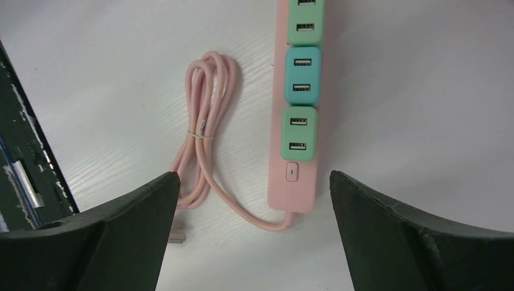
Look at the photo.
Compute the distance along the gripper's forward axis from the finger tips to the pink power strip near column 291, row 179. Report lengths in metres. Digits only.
0.046
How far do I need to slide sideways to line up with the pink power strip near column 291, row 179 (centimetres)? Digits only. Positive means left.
-3.5
